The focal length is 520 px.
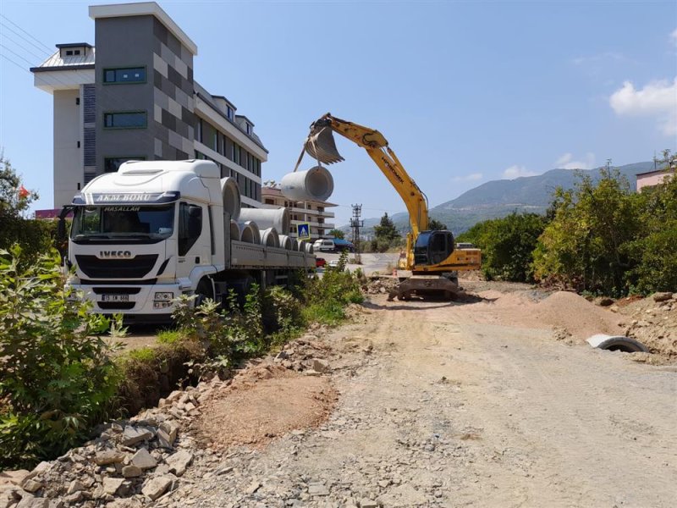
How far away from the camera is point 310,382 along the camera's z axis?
6879mm

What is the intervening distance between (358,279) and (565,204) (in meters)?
9.00

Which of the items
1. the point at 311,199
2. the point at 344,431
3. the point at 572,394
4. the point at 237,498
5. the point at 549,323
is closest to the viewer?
the point at 237,498

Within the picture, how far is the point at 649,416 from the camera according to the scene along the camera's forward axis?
18.9 feet

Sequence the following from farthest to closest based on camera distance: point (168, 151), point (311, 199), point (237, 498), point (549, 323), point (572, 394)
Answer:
point (168, 151) → point (311, 199) → point (549, 323) → point (572, 394) → point (237, 498)

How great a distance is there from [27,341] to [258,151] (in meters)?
53.9

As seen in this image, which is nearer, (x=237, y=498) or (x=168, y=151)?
(x=237, y=498)

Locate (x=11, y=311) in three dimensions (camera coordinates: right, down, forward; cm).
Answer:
(-275, 48, 436)

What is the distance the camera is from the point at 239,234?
484 inches

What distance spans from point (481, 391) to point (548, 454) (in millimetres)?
2121

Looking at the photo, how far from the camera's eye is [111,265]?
9.23 meters

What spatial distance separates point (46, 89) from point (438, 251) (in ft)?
120

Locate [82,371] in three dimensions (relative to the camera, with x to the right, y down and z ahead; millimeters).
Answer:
(-2355, 1078, 4762)

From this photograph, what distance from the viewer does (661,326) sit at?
11.0m

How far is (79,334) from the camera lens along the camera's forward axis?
4.80 metres

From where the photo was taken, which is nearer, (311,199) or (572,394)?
(572,394)

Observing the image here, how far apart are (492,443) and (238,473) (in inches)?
94.5

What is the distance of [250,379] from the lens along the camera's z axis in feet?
22.0

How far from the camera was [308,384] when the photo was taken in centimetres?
672

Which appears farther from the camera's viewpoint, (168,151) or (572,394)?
(168,151)

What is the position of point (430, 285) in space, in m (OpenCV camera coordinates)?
(3.21, 1.11, 18.09)

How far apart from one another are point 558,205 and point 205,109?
97.9ft

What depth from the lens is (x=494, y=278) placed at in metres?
26.8
